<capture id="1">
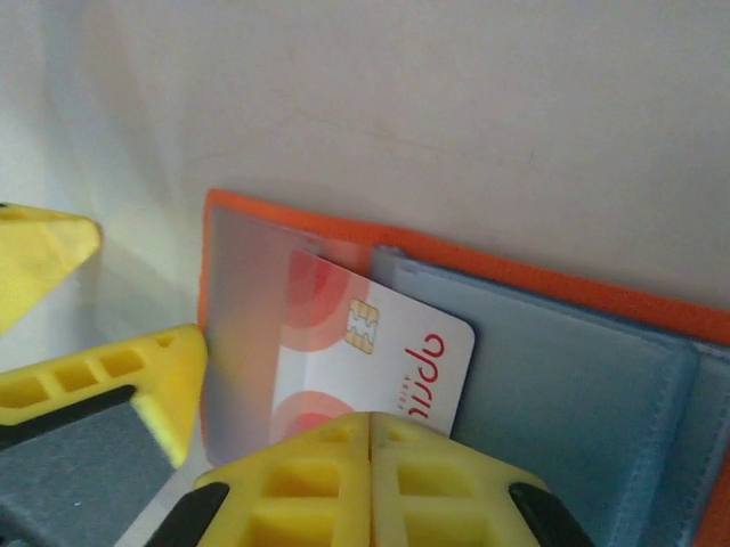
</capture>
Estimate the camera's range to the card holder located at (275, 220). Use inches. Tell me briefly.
Estimated at 5.2 inches.
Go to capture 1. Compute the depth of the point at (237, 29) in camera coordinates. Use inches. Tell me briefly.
Approximately 5.2 inches.
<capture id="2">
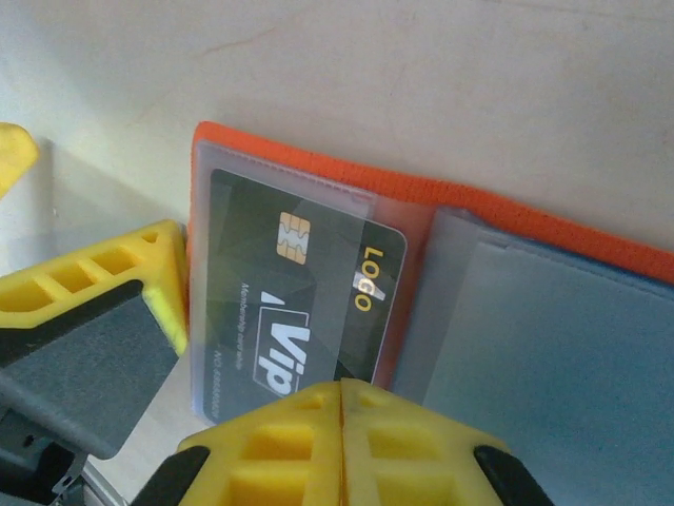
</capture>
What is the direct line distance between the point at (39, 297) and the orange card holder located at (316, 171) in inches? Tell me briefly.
Looks like 2.9 inches.
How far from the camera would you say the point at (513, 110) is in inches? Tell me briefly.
Looks like 3.0 inches.
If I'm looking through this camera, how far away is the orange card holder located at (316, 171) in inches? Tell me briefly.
About 3.8 inches from the camera.
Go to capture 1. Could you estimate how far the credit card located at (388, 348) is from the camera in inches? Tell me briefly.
Close to 4.4 inches.
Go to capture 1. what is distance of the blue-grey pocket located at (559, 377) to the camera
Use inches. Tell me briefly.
It's 3.3 inches away.
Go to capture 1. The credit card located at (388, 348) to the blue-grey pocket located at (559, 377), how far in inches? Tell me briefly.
approx 1.6 inches
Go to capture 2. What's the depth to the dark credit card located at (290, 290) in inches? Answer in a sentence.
The dark credit card located at (290, 290) sits about 4.3 inches away.
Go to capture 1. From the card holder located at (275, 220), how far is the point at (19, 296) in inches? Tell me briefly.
5.5 inches
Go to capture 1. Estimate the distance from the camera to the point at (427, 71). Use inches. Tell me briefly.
It's about 3.8 inches away.
